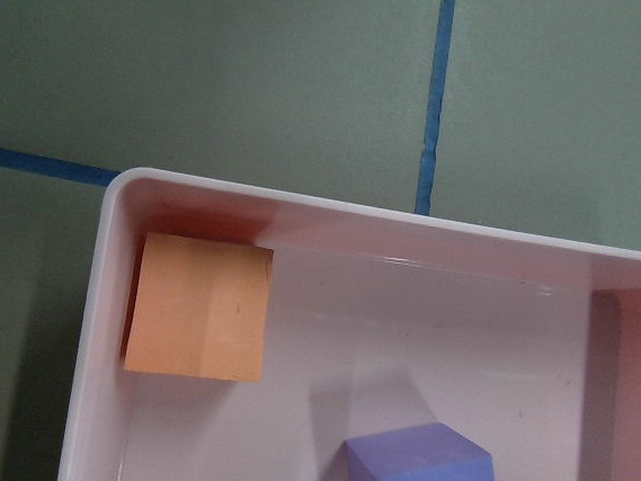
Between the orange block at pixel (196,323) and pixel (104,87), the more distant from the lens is pixel (104,87).
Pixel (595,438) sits 34.0 centimeters from the camera.
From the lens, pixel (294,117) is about 32.3 centimeters away.
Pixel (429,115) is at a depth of 34.2 centimeters.
